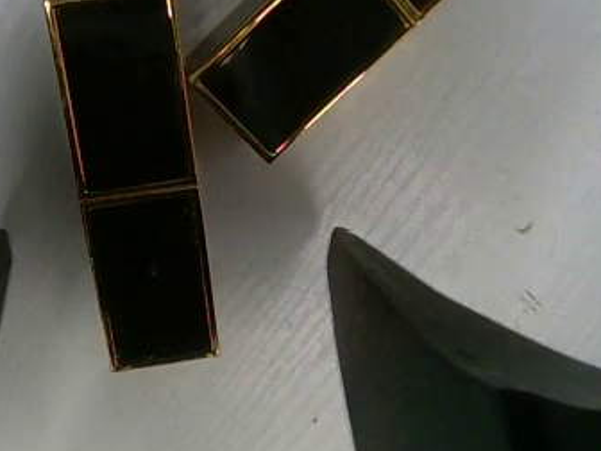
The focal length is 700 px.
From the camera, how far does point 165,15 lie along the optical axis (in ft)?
0.38

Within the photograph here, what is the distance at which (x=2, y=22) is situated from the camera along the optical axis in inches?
5.14

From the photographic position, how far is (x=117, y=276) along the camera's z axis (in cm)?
13.2

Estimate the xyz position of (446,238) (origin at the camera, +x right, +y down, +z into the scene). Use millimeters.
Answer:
(33, 3, 170)

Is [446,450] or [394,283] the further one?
[394,283]

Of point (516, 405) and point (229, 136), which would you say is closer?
point (516, 405)

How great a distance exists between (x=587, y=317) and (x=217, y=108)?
0.372 ft

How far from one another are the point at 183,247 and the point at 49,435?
0.226 ft

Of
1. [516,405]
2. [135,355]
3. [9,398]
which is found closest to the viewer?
[516,405]

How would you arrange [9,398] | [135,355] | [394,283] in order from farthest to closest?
[9,398], [135,355], [394,283]

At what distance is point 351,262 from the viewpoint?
5.18 inches

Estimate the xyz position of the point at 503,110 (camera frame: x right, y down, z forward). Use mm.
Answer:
(44, -26, 161)

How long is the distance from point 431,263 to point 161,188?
0.238 feet

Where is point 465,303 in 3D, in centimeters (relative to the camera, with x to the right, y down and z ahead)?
(3.9, 1.8, 17.7)

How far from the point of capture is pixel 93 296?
15.6 cm

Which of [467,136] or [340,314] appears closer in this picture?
[340,314]

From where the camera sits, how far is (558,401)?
6.7cm

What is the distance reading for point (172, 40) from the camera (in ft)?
0.39

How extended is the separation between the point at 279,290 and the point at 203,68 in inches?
2.45

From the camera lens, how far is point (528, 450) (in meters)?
0.07

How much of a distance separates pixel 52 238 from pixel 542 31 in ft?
0.38

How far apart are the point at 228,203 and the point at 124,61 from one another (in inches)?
1.82

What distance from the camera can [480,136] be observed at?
16.2cm
